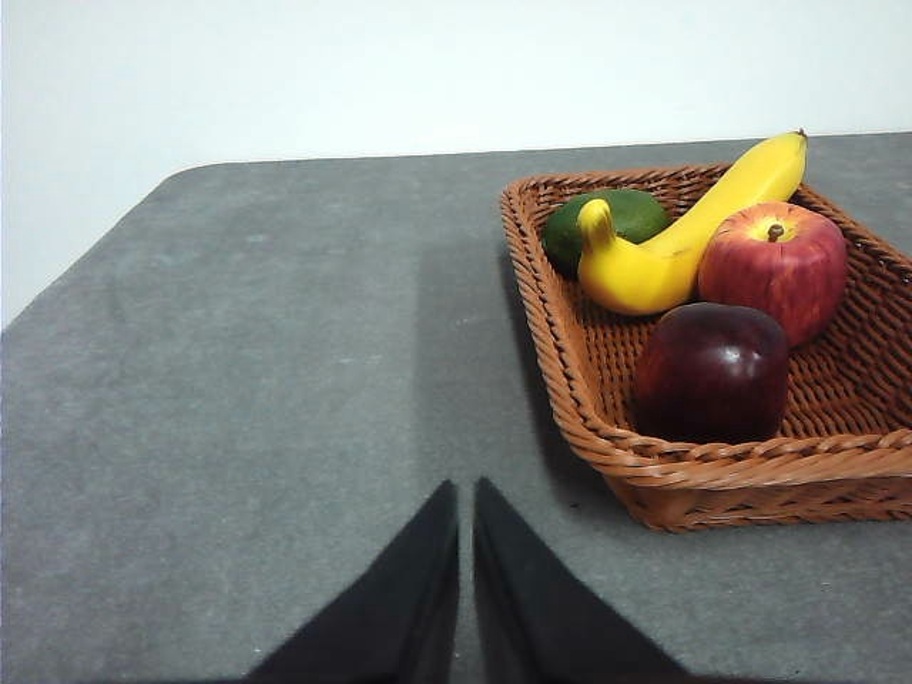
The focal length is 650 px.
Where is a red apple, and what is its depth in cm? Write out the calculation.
Pixel: (774, 267)
Endpoints: (717, 233), (841, 299)
Span in the image = √((841 - 717)² + (299 - 233)²) = 140 px
Actual span ≈ 6.7 cm
Distance from the camera = focal length · actual span / span in the image = 650 · 6.7 / 140 = 31.1 cm
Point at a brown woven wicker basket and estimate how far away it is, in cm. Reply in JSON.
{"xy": [600, 426], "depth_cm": 22.0}
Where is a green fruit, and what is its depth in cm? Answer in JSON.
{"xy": [639, 214], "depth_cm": 40.0}
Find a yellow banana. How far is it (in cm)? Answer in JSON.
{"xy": [686, 235], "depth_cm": 37.0}
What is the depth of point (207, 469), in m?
0.300
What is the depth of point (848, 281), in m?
0.344
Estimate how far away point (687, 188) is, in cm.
44.6
